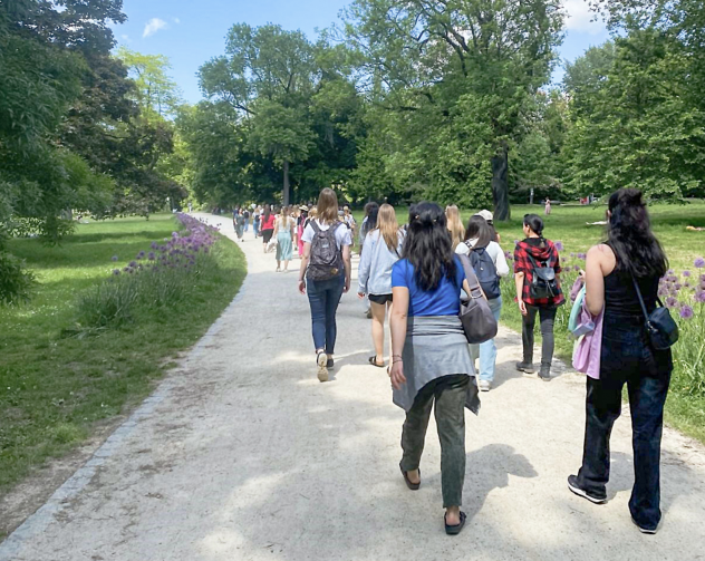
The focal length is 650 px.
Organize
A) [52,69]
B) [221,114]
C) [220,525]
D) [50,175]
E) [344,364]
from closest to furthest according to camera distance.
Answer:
[220,525] → [344,364] → [52,69] → [50,175] → [221,114]

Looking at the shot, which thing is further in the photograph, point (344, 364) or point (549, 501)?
point (344, 364)

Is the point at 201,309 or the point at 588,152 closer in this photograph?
the point at 201,309

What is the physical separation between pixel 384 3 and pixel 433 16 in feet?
10.3

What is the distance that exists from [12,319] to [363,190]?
50.7 m

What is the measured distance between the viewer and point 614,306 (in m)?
3.54

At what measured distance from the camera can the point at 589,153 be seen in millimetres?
31812

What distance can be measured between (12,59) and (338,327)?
5248 mm

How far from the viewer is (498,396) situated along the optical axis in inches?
232

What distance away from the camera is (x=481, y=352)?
6141 millimetres

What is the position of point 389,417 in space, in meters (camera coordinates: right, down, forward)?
(0.31, 1.12, 5.33)

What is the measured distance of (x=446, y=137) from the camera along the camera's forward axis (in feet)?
105

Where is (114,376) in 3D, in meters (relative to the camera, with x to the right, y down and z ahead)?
(-2.52, 1.01, 6.88)

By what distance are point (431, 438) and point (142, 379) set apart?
3308 mm

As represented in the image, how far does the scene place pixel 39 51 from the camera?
7426 millimetres

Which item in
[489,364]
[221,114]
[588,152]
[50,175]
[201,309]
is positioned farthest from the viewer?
[221,114]

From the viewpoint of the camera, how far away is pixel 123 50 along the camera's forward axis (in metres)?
64.0

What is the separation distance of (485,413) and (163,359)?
13.2ft

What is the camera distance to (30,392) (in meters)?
6.39

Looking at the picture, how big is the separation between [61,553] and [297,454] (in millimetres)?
1687

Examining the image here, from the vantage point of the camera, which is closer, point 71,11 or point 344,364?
point 344,364

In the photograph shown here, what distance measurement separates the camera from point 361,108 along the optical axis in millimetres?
38656

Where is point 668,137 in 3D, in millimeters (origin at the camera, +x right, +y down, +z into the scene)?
(13215, -5967, 27188)
